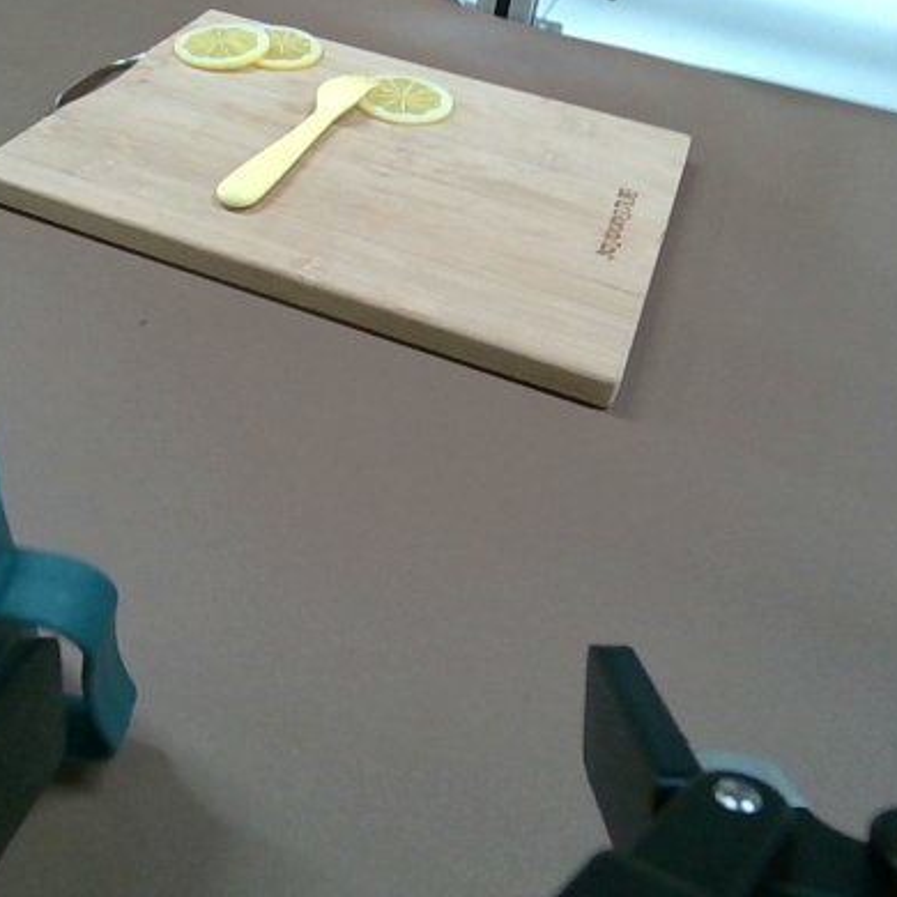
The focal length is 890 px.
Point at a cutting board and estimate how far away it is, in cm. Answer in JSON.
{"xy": [491, 240], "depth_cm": 43.5}
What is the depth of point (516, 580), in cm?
31.2
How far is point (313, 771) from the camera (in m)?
0.257
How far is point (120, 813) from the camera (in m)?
0.244
